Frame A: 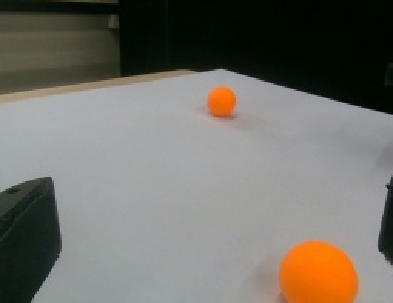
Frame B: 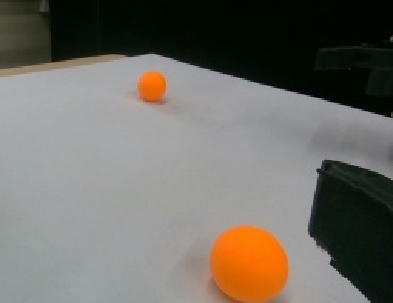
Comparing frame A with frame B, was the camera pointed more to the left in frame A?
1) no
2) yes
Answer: 2) yes
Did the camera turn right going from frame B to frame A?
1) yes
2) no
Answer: 2) no
